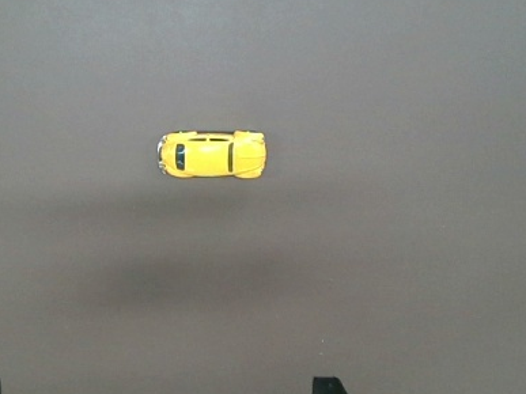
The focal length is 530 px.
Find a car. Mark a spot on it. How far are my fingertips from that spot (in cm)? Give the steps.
Where the fingertips would meet: at (158, 385), depth ~ 16.4 cm
Car: at (211, 154), depth ~ 51.8 cm
Forward = object depth - fingertip depth = 51.8 - 16.4 = 35.4 cm
Right of the fingertips ~ 3.0 cm
Down from the fingertips ~ -9.4 cm
Total distance = sqrt(forward**2 + right**2 + down**2) = sqrt(35.4**2 + 3.0**2 + (-9.4)**2) = 36.7 cm
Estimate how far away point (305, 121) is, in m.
0.545
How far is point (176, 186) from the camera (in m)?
0.558
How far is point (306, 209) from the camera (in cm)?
56.5
